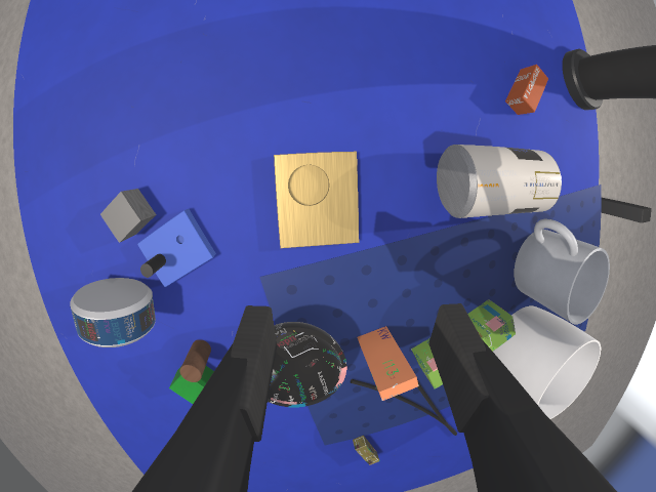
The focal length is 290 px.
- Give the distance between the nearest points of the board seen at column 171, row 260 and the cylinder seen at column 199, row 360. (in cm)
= 7
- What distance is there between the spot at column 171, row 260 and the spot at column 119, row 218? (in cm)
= 6
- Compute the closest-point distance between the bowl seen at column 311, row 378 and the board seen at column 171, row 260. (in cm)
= 8
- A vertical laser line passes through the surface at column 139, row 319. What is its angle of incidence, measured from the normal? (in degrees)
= 70
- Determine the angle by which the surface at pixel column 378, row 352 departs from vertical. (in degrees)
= 0
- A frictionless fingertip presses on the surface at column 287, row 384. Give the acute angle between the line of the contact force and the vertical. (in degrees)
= 59
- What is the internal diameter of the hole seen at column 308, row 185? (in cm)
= 4
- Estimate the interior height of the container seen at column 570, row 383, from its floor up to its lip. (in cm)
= 11
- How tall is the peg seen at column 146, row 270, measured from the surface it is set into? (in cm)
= 3
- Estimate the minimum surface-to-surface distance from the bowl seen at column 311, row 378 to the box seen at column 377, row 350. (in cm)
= 2
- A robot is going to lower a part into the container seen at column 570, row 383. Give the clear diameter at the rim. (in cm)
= 12
